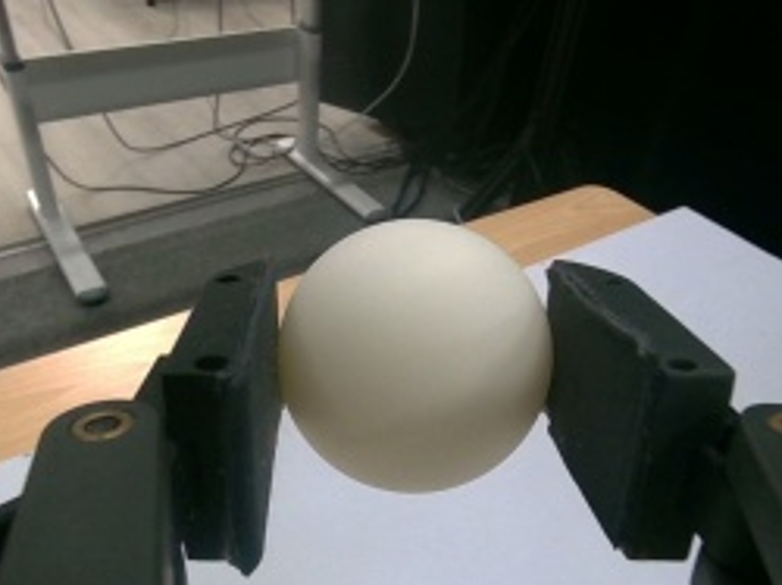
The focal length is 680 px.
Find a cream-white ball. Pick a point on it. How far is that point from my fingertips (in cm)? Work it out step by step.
Where the fingertips would meet: at (398, 345), depth ≈ 10.8 cm
Cream-white ball: at (414, 355), depth ≈ 10.0 cm
Forward = object depth - fingertip depth = 10.0 - 10.8 = -0.8 cm
Right of the fingertips ≈ 0.2 cm
Down from the fingertips ≈ 0.2 cm
Straight-line distance = sqrt(forward^2 + right^2 + down^2) = sqrt((-0.8)^2 + 0.2^2 + 0.2^2) = 0.8 cm
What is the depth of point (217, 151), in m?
2.238
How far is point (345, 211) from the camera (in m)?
2.008
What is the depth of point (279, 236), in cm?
187.9
